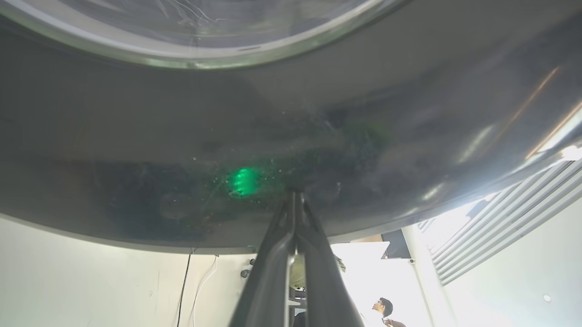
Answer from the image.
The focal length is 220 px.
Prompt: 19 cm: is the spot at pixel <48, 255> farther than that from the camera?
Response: Yes.

